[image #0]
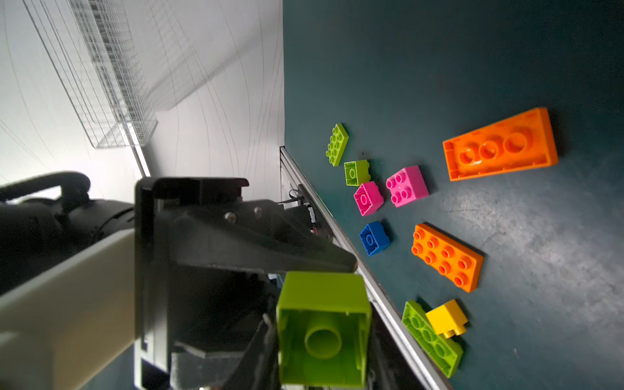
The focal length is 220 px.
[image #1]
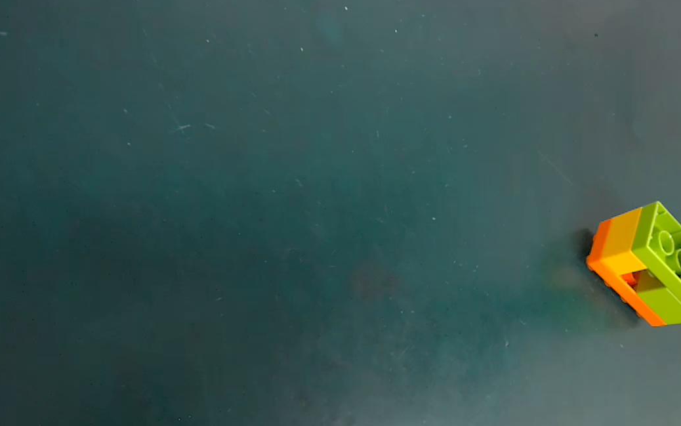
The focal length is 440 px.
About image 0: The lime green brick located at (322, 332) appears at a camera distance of 8.0 centimetres.
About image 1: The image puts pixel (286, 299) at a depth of 17.5 centimetres.
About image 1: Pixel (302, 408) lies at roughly 16.4 centimetres from the camera.
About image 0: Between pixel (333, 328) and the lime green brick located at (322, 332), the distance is 0.7 centimetres.
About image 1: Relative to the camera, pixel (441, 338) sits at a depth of 19.1 centimetres.
